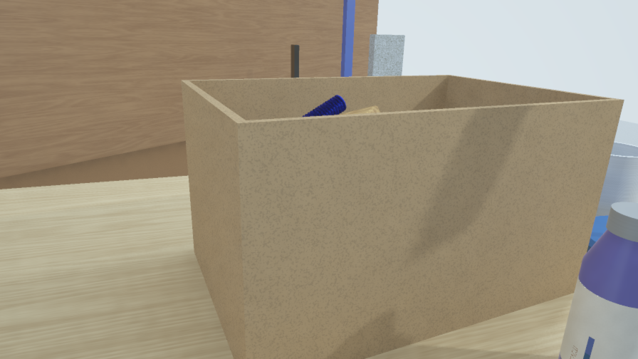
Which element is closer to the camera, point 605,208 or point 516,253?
point 516,253

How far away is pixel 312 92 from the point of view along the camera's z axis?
0.435 m

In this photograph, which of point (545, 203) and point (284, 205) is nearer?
point (284, 205)

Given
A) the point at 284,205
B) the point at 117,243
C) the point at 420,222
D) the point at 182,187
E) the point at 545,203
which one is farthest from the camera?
the point at 182,187

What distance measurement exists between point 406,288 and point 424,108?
0.261 metres

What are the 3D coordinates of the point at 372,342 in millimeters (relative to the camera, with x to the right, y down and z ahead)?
(37, 113, 300)

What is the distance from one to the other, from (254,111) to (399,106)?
0.166 metres

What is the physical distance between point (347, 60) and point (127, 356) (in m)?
1.980

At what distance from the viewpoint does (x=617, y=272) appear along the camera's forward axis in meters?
0.244

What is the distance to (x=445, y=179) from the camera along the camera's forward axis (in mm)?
282

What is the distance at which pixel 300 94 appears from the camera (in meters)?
0.431

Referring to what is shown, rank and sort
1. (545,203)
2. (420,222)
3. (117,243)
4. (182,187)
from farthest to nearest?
(182,187) → (117,243) → (545,203) → (420,222)

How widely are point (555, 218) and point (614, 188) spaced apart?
24.9 cm

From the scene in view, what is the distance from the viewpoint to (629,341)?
24.9 cm

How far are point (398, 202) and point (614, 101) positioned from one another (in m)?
0.197

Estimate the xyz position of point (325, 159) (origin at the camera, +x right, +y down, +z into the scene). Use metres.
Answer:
(0.004, -0.011, 0.241)

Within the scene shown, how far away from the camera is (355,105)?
46.0 cm

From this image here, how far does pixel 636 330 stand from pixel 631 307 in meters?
0.016

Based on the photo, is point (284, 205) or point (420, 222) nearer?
point (284, 205)

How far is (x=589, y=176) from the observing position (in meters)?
0.344

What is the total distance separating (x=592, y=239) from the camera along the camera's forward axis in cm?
44.8

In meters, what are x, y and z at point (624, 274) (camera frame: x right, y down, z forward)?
(0.170, 0.053, 0.242)

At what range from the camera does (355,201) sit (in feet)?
0.846
